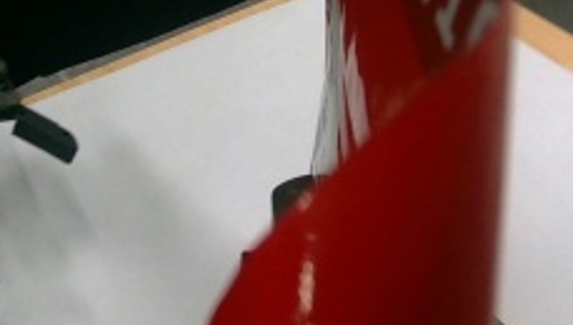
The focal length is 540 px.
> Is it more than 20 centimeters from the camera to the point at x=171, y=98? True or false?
true
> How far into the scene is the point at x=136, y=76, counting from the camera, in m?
Roughly 0.457 meters from the viewpoint.
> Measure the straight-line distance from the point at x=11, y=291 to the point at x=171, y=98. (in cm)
It's about 18.7 centimeters.
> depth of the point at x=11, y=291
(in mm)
About 327 millimeters.
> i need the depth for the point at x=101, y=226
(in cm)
It's about 35.6 centimeters away.
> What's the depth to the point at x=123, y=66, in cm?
Approximately 47.0 centimeters.
